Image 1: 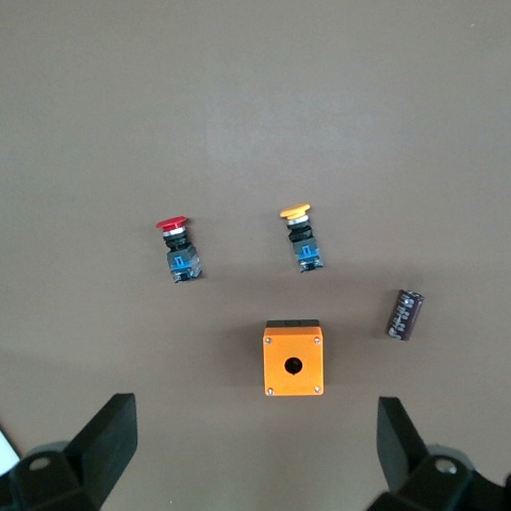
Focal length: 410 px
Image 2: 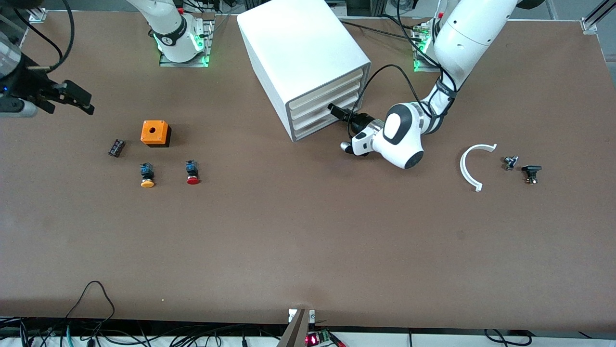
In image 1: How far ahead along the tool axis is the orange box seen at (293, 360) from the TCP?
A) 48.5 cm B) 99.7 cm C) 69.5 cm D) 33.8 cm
D
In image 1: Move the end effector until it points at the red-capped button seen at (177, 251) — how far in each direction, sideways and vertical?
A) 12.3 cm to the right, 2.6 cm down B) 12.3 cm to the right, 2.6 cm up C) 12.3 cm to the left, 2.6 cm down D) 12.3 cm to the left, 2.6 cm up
D
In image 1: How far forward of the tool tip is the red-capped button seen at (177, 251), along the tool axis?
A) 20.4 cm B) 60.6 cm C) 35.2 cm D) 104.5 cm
C
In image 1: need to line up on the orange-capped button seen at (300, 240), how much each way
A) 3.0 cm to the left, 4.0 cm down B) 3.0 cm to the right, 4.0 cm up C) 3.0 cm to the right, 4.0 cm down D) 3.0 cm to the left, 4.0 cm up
B
